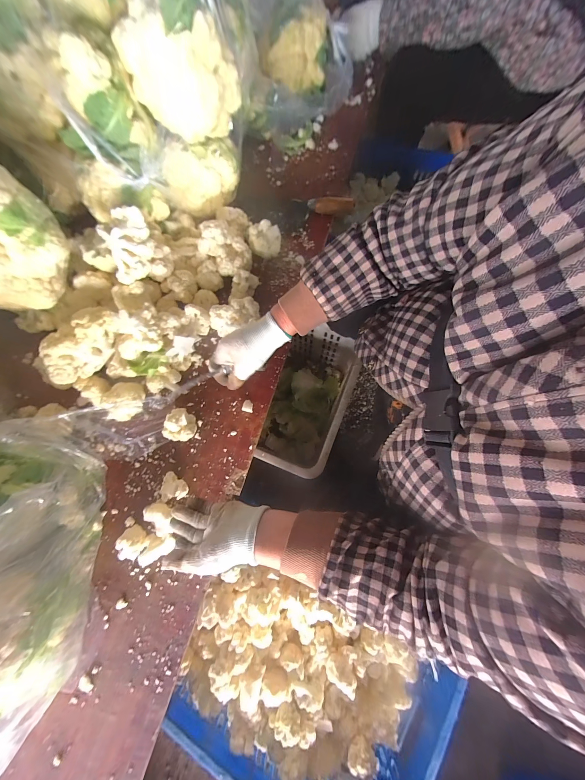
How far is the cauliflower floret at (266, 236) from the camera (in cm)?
56.4
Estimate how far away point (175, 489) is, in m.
0.43
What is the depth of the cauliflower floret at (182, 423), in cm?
45.8
